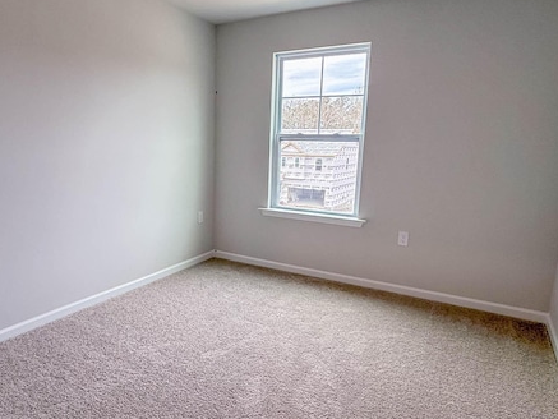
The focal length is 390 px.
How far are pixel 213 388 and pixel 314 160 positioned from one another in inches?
88.4

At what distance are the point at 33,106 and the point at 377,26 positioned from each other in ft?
8.38

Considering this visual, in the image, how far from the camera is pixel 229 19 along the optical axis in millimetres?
3622

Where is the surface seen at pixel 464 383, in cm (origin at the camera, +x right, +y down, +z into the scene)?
(95, 91, 213)

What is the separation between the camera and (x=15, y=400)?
5.55 feet

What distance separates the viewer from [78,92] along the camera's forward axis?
252 centimetres

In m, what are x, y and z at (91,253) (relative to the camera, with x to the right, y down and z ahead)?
(-1.40, 0.33, 2.75)

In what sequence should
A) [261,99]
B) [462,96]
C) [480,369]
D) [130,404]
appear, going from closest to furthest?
[130,404]
[480,369]
[462,96]
[261,99]

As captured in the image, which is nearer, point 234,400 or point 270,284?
point 234,400

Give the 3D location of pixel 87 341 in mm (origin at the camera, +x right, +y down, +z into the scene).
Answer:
(-1180, 814, 2262)

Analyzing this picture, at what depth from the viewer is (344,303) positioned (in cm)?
309

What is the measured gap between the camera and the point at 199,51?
3.61 m

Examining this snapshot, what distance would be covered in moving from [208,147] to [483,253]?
2.54m

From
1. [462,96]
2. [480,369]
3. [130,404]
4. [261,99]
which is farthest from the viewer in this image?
[261,99]

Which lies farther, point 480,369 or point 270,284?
point 270,284

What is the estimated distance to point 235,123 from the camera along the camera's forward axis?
12.5 feet

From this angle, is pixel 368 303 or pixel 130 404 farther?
pixel 368 303

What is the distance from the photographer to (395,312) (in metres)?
2.98

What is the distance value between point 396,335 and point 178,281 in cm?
183

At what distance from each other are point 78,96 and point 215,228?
1980 millimetres

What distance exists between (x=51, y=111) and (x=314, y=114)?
2.13 meters

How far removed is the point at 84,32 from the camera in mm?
2508

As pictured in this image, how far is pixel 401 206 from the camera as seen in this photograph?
3277mm
